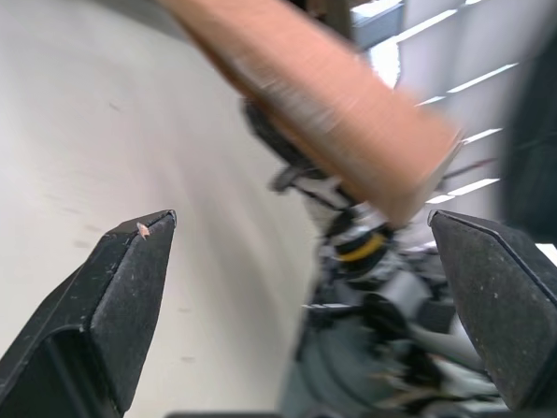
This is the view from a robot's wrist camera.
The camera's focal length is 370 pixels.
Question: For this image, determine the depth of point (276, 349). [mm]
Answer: 328 mm

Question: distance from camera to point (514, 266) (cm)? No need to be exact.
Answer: 7 cm

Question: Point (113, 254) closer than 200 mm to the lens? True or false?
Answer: True

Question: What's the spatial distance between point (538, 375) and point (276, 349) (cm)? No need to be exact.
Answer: 28 cm

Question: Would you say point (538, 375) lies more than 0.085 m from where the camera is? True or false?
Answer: False

